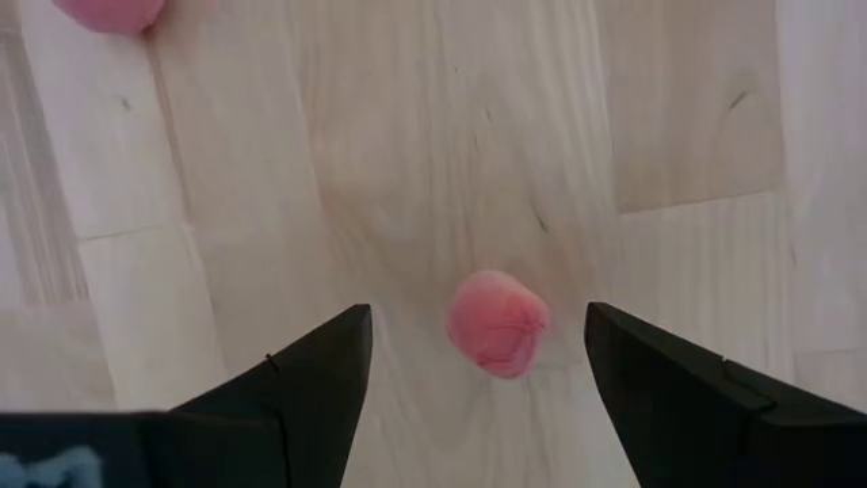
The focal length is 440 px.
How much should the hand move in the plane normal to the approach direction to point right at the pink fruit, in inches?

Right: 0.3 inches and down: 0.2 inches.

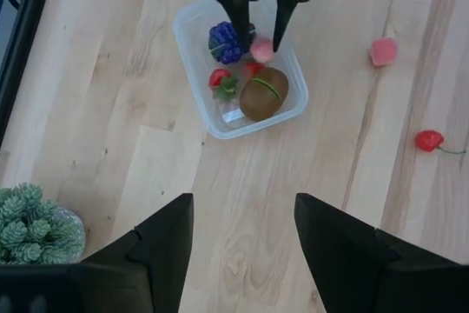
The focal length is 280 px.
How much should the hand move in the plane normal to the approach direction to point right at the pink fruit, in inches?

Right: 1.6 inches and up: 2.5 inches.

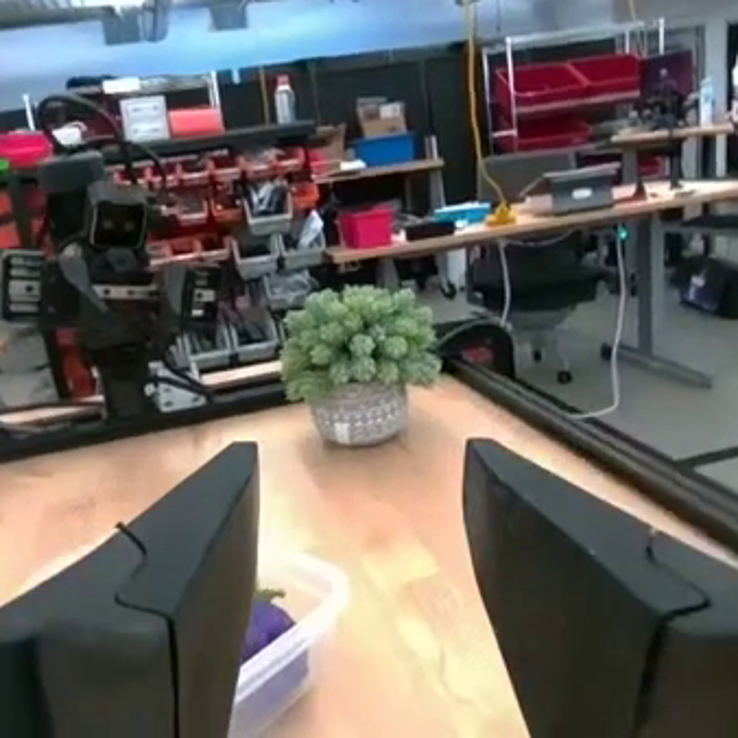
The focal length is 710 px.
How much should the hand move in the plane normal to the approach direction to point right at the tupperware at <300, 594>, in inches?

Left: 0.2 inches and down: 8.2 inches.

